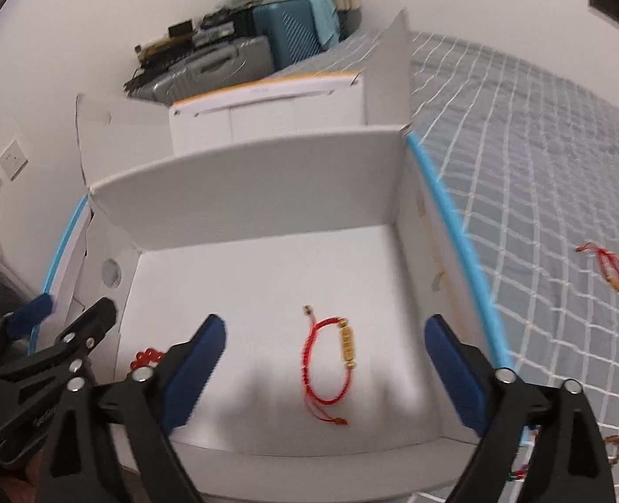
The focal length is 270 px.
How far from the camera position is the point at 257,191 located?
0.25 meters

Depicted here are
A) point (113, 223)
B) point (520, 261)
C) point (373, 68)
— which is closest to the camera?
point (520, 261)

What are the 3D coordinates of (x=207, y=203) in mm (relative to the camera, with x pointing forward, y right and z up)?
(256, -103, 47)

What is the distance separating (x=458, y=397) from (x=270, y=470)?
17.9 centimetres

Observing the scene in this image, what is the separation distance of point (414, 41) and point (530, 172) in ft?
2.47

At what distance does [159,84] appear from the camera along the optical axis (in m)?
0.51

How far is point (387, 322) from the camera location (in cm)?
22.7

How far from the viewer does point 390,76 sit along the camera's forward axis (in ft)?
0.74

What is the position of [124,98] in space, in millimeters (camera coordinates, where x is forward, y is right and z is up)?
(270, -268, 211)

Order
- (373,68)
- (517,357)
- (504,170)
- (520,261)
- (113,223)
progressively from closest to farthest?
(517,357) < (520,261) < (113,223) < (373,68) < (504,170)

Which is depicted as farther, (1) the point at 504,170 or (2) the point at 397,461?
(1) the point at 504,170

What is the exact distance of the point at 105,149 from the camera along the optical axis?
247 millimetres

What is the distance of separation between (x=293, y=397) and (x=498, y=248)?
0.854ft

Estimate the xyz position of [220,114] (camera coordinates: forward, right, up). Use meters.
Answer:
(0.399, -0.155, 0.230)

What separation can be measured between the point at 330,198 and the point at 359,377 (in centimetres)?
16.5

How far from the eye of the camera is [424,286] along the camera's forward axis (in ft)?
0.66

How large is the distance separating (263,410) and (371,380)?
3.69 inches

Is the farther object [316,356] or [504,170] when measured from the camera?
[504,170]

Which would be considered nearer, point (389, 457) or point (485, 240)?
point (389, 457)

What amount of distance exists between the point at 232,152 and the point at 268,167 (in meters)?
0.03

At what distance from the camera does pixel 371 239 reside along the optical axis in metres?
0.28

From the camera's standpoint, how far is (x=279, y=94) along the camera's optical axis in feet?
1.26

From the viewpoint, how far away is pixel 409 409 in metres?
0.18
